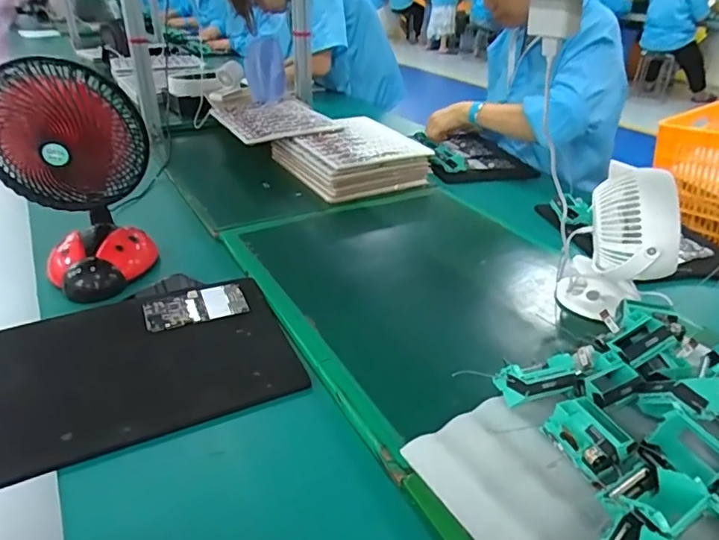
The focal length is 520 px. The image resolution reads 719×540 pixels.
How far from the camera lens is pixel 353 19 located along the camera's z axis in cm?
134.2

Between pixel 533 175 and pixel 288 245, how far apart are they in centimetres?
57.0

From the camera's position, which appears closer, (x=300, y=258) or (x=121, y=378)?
(x=121, y=378)

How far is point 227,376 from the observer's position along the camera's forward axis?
591 mm

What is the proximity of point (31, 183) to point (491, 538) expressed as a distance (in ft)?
2.014

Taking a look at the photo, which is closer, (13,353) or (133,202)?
(13,353)

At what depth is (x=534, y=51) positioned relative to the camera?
41.89 inches

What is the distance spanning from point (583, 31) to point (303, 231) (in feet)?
2.054

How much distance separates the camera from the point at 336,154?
0.953 meters

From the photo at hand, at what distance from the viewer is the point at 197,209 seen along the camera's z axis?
0.888 m

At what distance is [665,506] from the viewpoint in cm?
44.2

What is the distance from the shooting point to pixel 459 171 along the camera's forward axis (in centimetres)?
110.4

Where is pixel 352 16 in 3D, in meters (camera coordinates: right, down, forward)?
(-0.018, -0.646, 1.327)

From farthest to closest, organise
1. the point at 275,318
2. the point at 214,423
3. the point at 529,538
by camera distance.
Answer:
the point at 275,318
the point at 214,423
the point at 529,538

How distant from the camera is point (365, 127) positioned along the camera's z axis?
1.037 m

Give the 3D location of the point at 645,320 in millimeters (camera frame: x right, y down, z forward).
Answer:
(320, 56, 583)

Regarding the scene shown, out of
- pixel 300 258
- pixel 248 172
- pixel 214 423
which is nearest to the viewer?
pixel 214 423

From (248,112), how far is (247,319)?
1.744ft

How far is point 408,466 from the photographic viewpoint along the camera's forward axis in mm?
492

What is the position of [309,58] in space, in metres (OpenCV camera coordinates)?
(-0.121, -0.514, 1.268)

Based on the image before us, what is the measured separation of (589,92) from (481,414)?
2.379ft

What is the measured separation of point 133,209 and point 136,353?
1.149 feet

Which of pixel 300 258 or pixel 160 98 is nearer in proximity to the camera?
pixel 300 258
